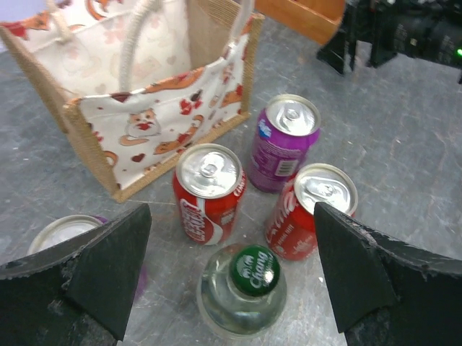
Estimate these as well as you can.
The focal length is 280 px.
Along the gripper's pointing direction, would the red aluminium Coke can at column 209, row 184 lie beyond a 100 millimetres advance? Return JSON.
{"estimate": false}
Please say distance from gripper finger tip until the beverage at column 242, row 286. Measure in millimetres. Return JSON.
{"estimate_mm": 40}
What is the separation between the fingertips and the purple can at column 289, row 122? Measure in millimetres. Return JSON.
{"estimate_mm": 154}
